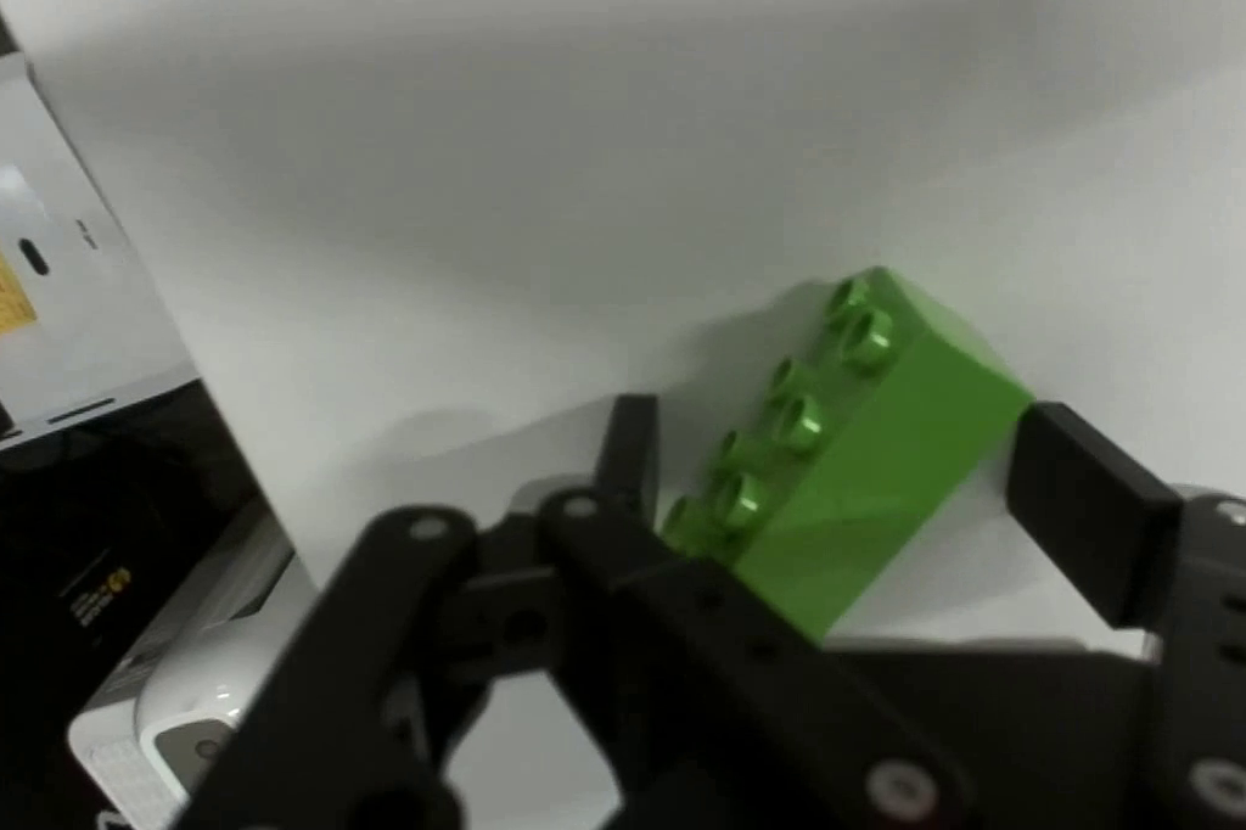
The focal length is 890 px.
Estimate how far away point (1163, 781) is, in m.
0.070
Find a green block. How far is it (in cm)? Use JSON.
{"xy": [875, 466], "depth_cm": 13.1}
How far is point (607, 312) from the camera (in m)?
0.149
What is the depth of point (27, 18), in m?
0.133
